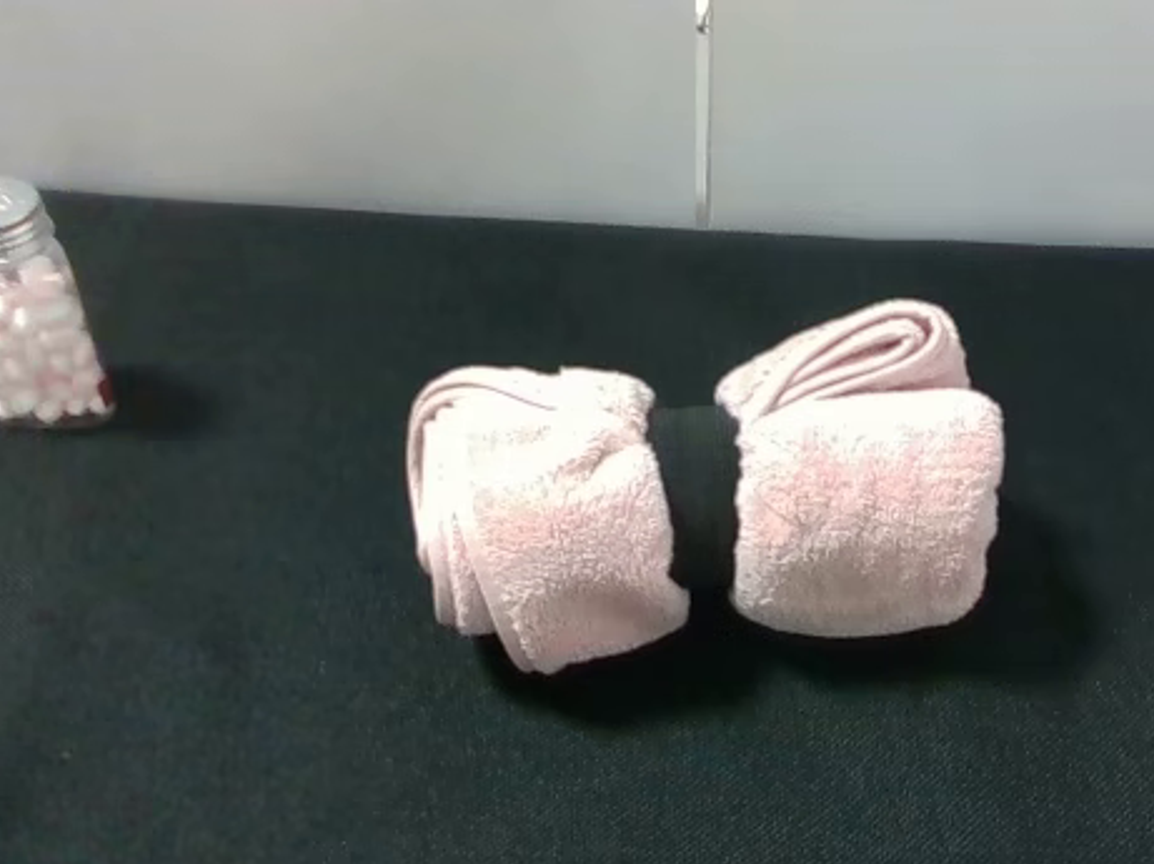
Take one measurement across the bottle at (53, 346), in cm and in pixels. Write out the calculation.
Physical size ≈ 7.0 cm
Opposite edges: (53, 226), (53, 424)
Size in the image = 424 - 226 = 198 px
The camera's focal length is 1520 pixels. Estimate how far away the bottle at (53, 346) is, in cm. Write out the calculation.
Depth = focal length * physical size / size in the image = 1520 * 7.0 / 198 = 53.7 cm
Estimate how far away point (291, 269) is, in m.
0.622
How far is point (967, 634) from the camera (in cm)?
50.9
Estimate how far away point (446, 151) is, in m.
0.651
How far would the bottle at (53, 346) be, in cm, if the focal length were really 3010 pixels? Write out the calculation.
Depth = focal length * physical size / size in the image = 3010 * 7.0 / 198 = 106.4 cm
